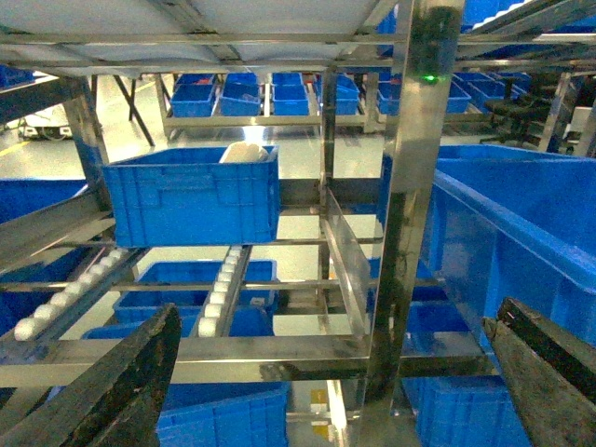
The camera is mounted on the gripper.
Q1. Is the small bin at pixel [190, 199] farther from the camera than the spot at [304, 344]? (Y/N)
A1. Y

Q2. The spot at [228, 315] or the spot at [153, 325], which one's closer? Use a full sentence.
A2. Of the two, the spot at [153, 325] and the spot at [228, 315], the one nearest the camera is the spot at [153, 325].

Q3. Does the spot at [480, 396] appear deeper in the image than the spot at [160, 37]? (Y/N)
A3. Y

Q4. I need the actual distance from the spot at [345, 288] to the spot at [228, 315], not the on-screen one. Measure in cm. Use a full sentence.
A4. The segment joining the spot at [345, 288] and the spot at [228, 315] has a length of 22.4 centimeters.

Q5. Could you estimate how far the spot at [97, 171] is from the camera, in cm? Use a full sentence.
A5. Measured from the camera, the spot at [97, 171] is 106.7 centimeters away.

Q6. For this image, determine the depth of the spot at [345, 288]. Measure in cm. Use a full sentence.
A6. The distance between the lens and the spot at [345, 288] is 68.7 centimeters.

